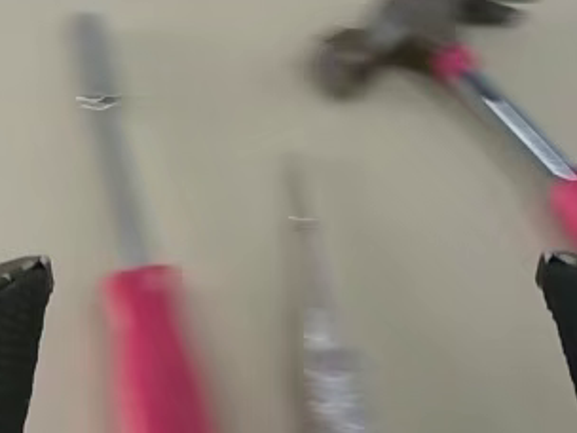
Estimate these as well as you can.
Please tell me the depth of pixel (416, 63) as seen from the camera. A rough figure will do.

Around 227 mm

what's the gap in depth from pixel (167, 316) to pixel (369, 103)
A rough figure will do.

Around 43 mm

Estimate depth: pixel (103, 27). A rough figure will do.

Around 226 mm

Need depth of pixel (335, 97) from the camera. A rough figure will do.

Around 222 mm

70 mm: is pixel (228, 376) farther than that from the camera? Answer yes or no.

Yes

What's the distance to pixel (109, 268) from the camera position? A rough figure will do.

Around 191 mm

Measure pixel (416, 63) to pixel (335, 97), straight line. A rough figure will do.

Around 28 mm

